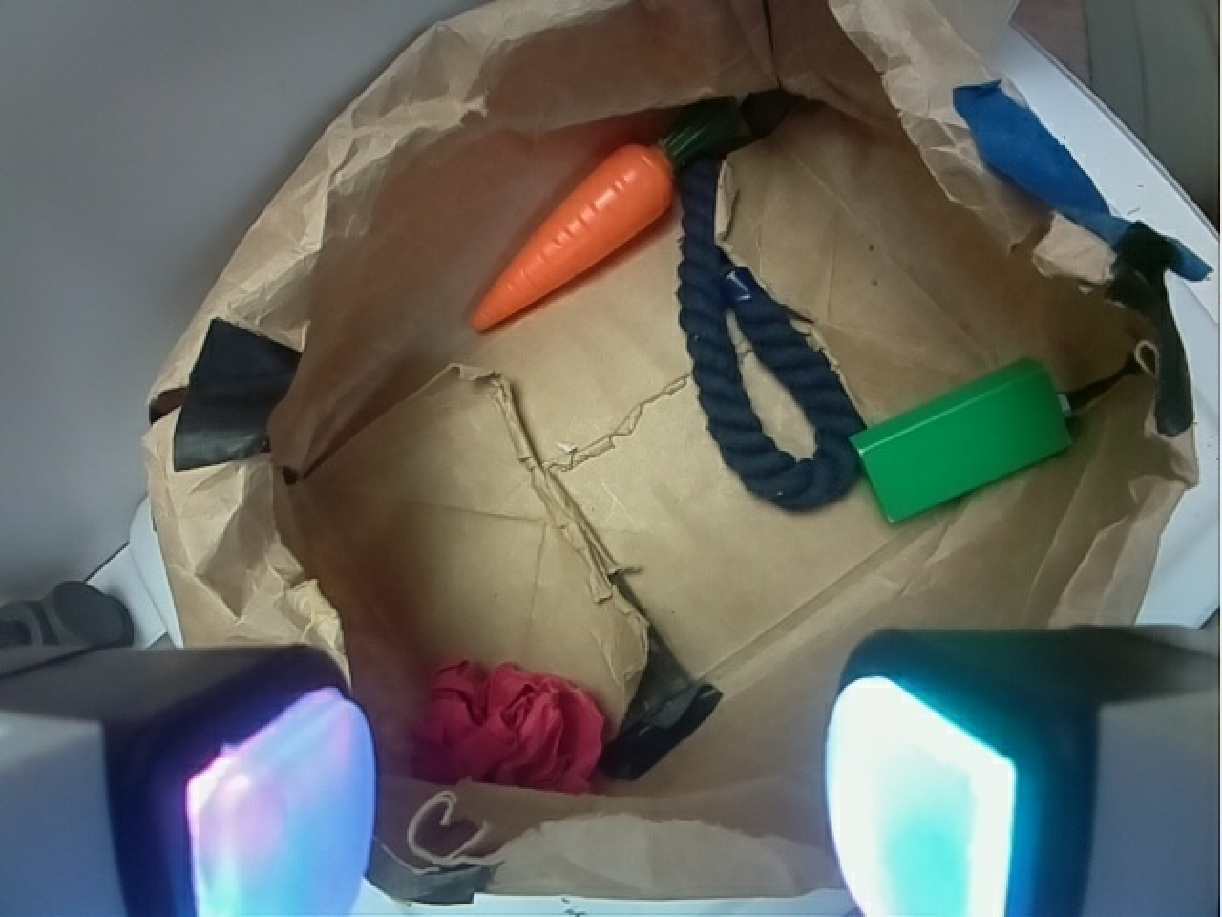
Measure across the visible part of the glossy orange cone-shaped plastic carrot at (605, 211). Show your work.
Real size ≈ 3.0 cm
Opposite edges: (581, 184), (633, 242)
Size in the image = √((633 − 581)² + (242 − 184)²) = 78 px
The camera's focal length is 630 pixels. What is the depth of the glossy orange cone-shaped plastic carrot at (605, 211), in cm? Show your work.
Distance = focal length × real size ÷ size in the image = 630 × 3.0 ÷ 78 = 24.2 cm
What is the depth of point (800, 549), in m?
0.227
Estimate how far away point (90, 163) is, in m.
0.159
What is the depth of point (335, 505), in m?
0.256
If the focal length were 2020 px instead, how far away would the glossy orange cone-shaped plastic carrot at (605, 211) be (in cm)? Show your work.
Distance = focal length × real size ÷ size in the image = 2020 × 3.0 ÷ 78 = 77.7 cm
